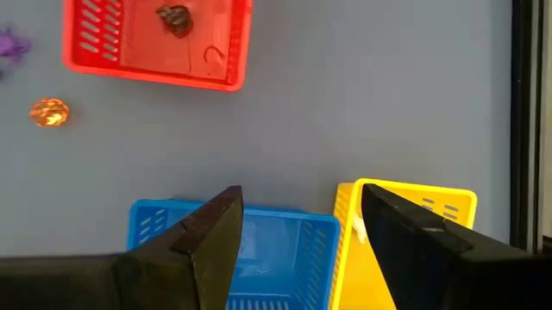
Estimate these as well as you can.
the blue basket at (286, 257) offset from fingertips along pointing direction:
12.0 cm.
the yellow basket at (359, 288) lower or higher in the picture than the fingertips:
Lower.
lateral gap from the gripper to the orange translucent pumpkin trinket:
Left: 18.5 cm.
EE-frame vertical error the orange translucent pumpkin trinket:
Up: 1.0 cm.
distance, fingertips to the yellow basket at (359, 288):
22.4 cm.
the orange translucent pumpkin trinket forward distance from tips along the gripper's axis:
11.5 cm.
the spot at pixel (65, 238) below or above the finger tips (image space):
Below.
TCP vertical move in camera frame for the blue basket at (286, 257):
Down.
